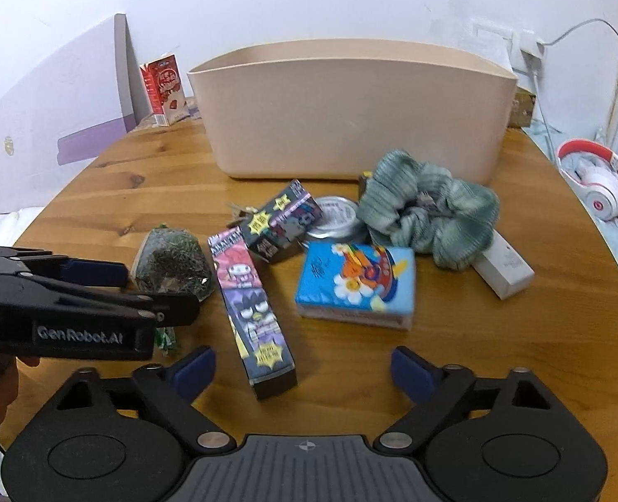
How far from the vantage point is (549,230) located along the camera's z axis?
0.218 m

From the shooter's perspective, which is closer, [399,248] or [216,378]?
[216,378]

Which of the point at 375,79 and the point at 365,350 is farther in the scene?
the point at 375,79

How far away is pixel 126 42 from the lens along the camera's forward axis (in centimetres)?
55.5

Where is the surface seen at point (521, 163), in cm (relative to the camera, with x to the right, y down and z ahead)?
(26.4, -11.5, 30.7)

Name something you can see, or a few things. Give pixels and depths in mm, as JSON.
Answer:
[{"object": "round wooden table", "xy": [351, 369], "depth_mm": 151}, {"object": "blue tissue pack", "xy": [357, 280], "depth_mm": 167}, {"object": "beige plastic storage bin", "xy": [351, 112], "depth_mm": 217}]

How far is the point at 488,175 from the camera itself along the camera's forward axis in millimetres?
247

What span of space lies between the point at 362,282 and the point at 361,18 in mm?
573

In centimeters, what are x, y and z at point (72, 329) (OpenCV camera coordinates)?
(-8.1, 2.5, 8.0)

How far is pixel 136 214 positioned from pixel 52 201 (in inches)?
9.35

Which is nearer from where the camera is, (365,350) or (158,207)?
(365,350)

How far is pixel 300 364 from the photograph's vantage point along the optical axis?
0.155m

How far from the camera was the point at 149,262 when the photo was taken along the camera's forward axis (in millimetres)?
172

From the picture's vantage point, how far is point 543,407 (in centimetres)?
5.9

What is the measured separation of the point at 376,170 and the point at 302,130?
0.288 feet

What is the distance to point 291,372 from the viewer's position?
0.133 metres

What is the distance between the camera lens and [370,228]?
0.644 ft

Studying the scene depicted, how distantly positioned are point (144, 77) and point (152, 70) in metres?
0.032
